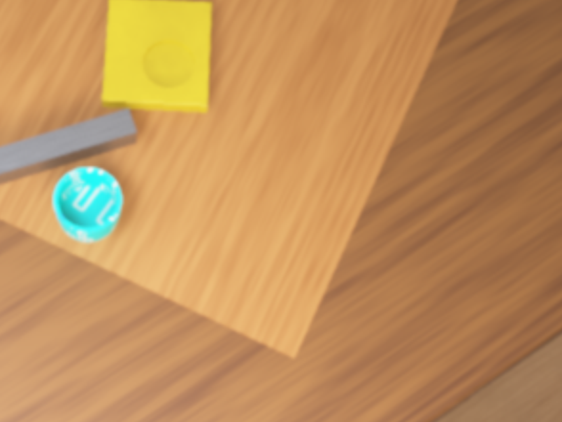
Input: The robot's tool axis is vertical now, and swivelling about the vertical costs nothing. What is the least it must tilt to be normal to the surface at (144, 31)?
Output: 0 degrees.
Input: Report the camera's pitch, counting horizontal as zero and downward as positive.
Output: 71 degrees.
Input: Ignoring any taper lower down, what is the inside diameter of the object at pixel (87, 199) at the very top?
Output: 39 millimeters.
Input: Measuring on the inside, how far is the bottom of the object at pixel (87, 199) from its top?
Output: 24 millimeters.
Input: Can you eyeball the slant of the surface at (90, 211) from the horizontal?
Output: 0 degrees.
